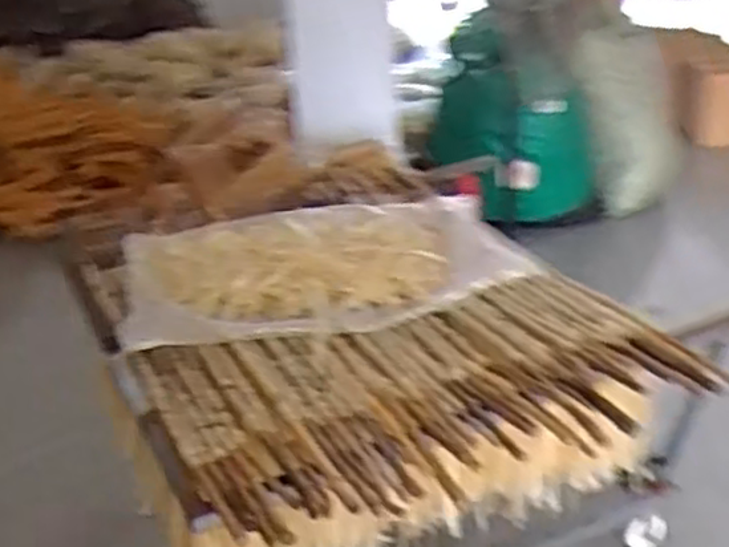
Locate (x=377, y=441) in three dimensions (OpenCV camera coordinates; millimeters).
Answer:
(19, 248, 1297)

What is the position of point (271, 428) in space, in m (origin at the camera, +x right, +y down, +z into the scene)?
(-0.146, 0.242, 1.366)

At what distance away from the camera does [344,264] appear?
171.9 centimetres

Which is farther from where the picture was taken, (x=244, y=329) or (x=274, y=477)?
(x=244, y=329)

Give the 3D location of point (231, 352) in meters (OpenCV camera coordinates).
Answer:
(-0.238, 0.142, 1.559)

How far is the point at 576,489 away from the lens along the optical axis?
163.9cm

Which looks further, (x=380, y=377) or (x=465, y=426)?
(x=380, y=377)

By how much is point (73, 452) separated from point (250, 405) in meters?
1.161

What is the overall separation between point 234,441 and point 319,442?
0.129 meters

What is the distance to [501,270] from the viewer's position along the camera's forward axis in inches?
63.88

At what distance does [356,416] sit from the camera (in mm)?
1343

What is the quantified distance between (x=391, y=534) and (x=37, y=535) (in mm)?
1063

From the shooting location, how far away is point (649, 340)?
1452 millimetres

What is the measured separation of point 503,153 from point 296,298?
145.0 centimetres

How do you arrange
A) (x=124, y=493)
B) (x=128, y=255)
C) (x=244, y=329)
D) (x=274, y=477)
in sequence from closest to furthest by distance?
(x=274, y=477)
(x=244, y=329)
(x=128, y=255)
(x=124, y=493)

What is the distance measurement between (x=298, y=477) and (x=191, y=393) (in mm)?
333

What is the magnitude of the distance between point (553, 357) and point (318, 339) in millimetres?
410

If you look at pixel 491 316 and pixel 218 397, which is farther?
pixel 491 316

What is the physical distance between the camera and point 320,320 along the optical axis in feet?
5.270

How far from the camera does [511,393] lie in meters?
1.383

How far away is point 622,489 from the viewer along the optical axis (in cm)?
173.8

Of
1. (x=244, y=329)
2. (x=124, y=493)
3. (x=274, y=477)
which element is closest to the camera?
(x=274, y=477)

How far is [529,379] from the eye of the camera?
4.618 feet
